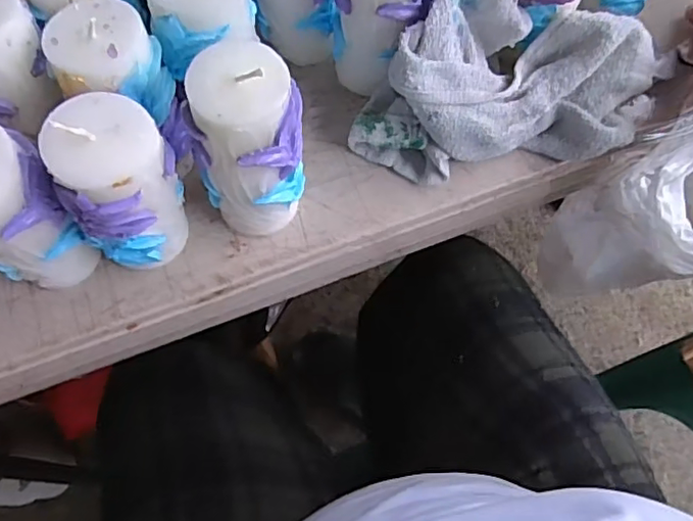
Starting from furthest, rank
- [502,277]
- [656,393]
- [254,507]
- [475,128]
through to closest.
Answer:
1. [656,393]
2. [502,277]
3. [254,507]
4. [475,128]

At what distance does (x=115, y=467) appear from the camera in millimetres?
488

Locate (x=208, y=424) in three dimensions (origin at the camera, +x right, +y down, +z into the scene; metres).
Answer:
(-0.108, 0.128, 0.483)

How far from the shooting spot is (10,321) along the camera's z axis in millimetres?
339

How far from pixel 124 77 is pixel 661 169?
0.354m

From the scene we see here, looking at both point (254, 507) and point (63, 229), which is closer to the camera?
point (63, 229)

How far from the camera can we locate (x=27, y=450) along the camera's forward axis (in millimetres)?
808

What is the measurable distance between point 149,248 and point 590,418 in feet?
1.073

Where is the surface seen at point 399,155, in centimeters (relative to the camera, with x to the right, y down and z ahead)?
(3.3, -6.5, 36.9)

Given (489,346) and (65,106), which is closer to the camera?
(65,106)

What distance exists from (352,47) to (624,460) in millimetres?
334

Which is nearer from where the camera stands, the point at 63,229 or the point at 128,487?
the point at 63,229

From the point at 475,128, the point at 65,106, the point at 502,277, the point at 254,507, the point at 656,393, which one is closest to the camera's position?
the point at 65,106

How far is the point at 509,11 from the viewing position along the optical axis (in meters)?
0.327

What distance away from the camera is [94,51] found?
0.885 feet

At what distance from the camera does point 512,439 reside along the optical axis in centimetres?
42.8

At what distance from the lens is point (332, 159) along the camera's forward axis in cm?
37.4

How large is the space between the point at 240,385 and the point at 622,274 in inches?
13.96

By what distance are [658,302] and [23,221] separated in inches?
43.83

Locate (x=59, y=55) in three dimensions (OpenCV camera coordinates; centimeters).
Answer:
(-13.1, -9.4, 27.2)

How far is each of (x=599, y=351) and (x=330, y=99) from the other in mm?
876

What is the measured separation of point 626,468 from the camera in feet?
1.382

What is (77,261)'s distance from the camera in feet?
1.072
